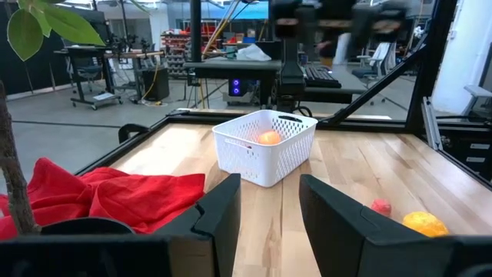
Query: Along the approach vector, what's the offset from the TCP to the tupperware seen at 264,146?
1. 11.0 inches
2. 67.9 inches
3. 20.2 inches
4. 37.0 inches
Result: 1
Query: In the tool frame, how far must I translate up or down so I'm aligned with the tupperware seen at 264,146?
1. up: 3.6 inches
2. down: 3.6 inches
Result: 2
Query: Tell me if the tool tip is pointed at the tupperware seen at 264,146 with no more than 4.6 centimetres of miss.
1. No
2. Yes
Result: 1
